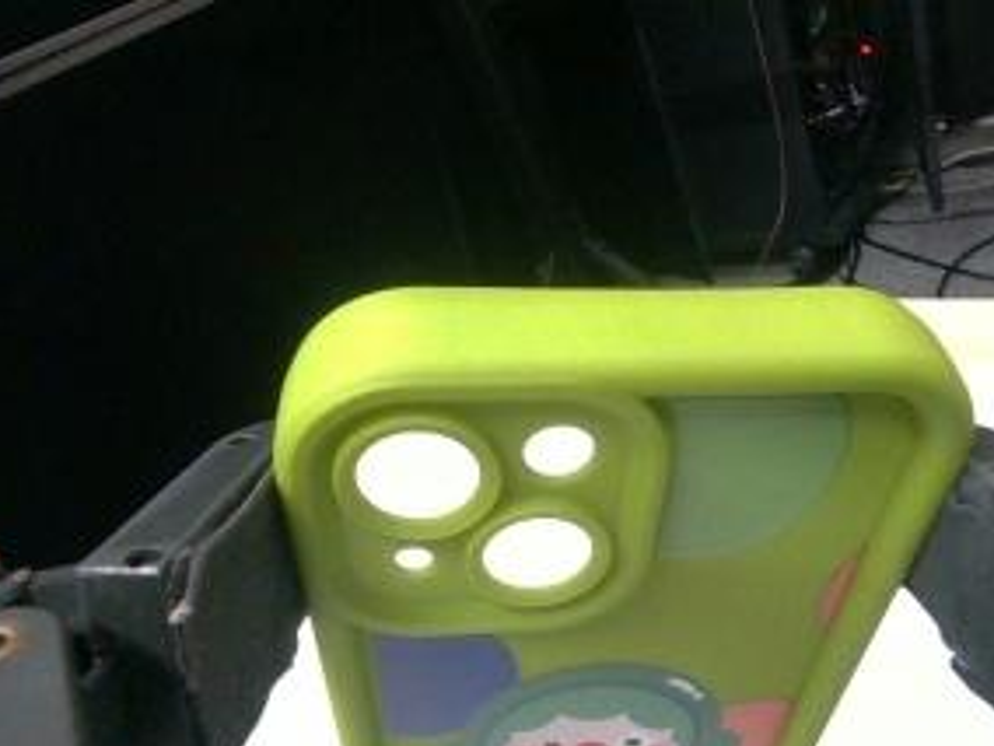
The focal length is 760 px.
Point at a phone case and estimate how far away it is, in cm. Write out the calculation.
Location: (614, 481)
Endpoints: (299, 563), (908, 563)
Span in pixels = 908 - 299 = 609 px
Actual span ~ 6.9 cm
Distance = focal length * actual span / span in pixels = 760 * 6.9 / 609 = 8.6 cm
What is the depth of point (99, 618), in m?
0.07
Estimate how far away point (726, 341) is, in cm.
7.4
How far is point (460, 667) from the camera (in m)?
0.10
